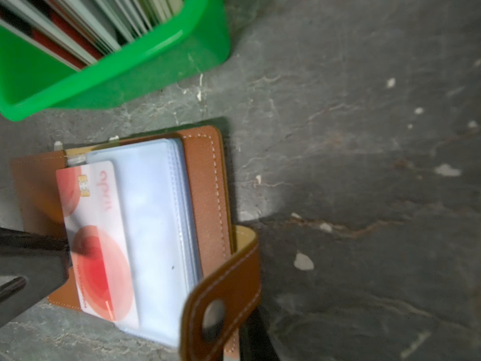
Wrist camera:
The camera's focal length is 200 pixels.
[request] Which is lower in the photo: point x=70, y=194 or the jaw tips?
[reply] The jaw tips.
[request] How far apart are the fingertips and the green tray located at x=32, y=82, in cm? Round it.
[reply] 12 centimetres.
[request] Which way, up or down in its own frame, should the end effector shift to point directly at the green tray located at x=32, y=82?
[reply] Up.
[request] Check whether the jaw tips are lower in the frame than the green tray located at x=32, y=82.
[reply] Yes.
